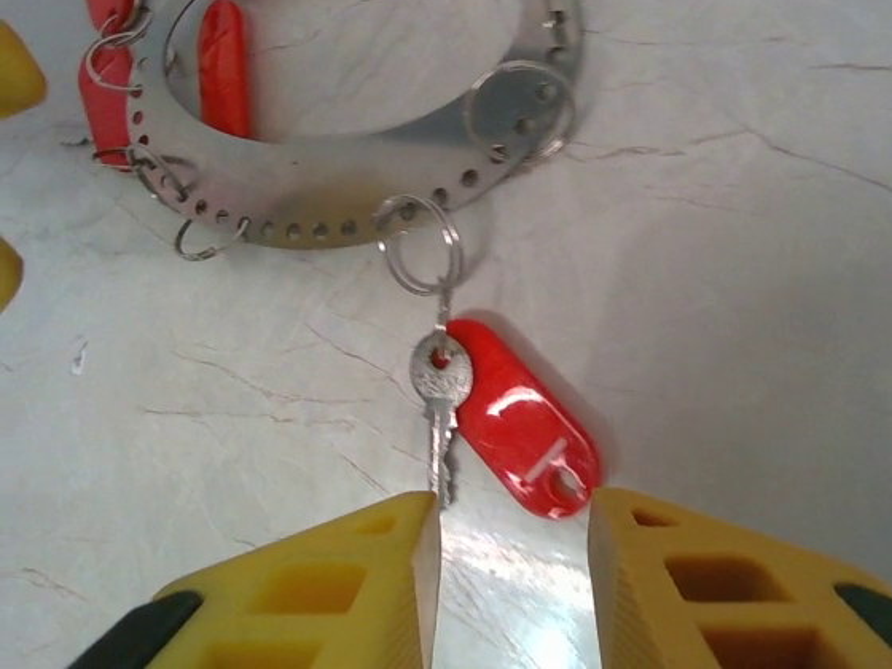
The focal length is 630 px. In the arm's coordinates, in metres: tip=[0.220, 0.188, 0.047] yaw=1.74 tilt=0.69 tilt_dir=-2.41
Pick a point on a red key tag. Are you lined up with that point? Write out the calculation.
Red key tag: at (516, 418)
Where the gripper would land if lowered straight down: (581, 482)
Offset right in the picture ≈ -0.013 m
Offset up in the picture ≈ 0.011 m
Picture right, in the arm's axes = (cos(yaw), sin(yaw)) = (cos(1.74), sin(1.74)) = (-0.168, 0.986)
Picture up, in the arm's axes = (-sin(yaw), cos(yaw)) = (-0.986, -0.168)
Move = offset right × picture right + offset up × picture up = -0.013 × (-0.168, 0.986) + 0.011 × (-0.986, -0.168) = (-0.009, -0.015) m
Target = tip + move = (0.220, 0.188) + (-0.009, -0.015) = (0.211, 0.173) m
Distance to move = √((-0.009)² + (-0.015)²) = 0.017 m
Lined up (within 0.02 m)? 0.017 < 0.02, so yes
